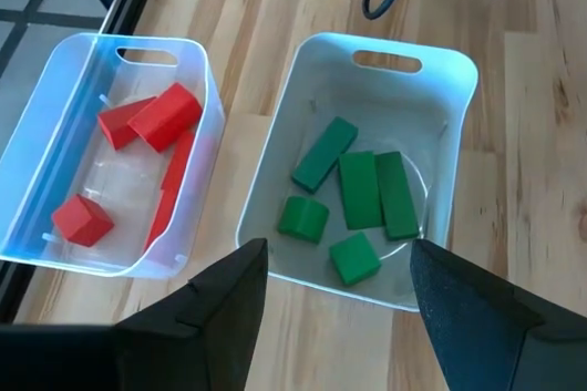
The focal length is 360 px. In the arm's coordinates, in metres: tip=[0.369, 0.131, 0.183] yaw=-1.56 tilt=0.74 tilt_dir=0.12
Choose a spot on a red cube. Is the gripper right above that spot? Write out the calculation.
Red cube: pixel (82, 219)
Where the gripper would land: (350, 310)
Error right in the image ≈ -0.219 m
Error up in the image ≈ 0.070 m
Image right, in the arm's axes = (cos(yaw), sin(yaw)) = (cos(-1.56), sin(-1.56)) = (0.011, -1.000)
Image up, in the arm's axes = (-sin(yaw), cos(yaw)) = (1.000, 0.011)
Move = error right × image right + error up × image up = -0.219 × (0.011, -1.000) + 0.070 × (1.000, 0.011) = (0.068, 0.220) m
Goal = tip + move = (0.369, 0.131) + (0.068, 0.220) = (0.437, 0.351) m
Length of the move = √(0.068² + 0.220²) = 0.230 m
Lined up (within 0.02 m)? 0.230 ≥ 0.02, so no
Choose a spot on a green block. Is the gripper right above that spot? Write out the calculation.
Green block: pixel (338, 136)
Where the gripper would land: (350, 310)
Error right in the image ≈ -0.004 m
Error up in the image ≈ 0.149 m
Image right, in the arm's axes = (cos(yaw), sin(yaw)) = (cos(-1.56), sin(-1.56)) = (0.011, -1.000)
Image up, in the arm's axes = (-sin(yaw), cos(yaw)) = (1.000, 0.011)
Move = error right × image right + error up × image up = -0.004 × (0.011, -1.000) + 0.149 × (1.000, 0.011) = (0.149, 0.006) m
Goal = tip + move = (0.369, 0.131) + (0.149, 0.006) = (0.518, 0.137) m
Length of the move = √(0.149² + 0.006²) = 0.149 m
Lined up (within 0.02 m)? 0.149 ≥ 0.02, so no
